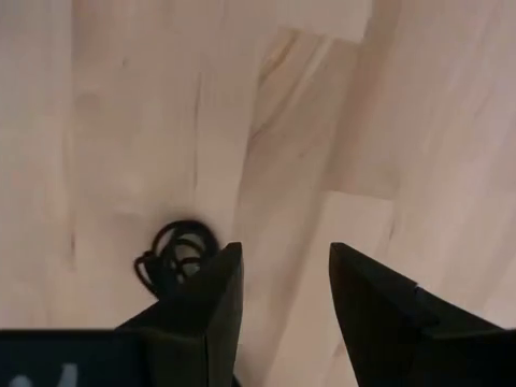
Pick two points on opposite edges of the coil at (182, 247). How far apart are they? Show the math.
Actual size: about 5.3 cm
Endpoints: (142, 283), (206, 226)
Apparent size = sqrt((206 - 142)^2 + (283 - 226)^2) = 86 px
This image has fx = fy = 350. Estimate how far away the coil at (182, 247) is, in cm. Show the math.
Depth = focal length * actual size / apparent size = 350 * 5.3 / 86 = 21.6 cm
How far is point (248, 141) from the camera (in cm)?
18.7
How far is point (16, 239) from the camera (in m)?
0.206
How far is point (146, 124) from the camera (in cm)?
18.3
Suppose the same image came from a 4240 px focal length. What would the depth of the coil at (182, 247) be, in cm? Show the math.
Depth = focal length * actual size / apparent size = 4240 * 5.3 / 86 = 261.3 cm
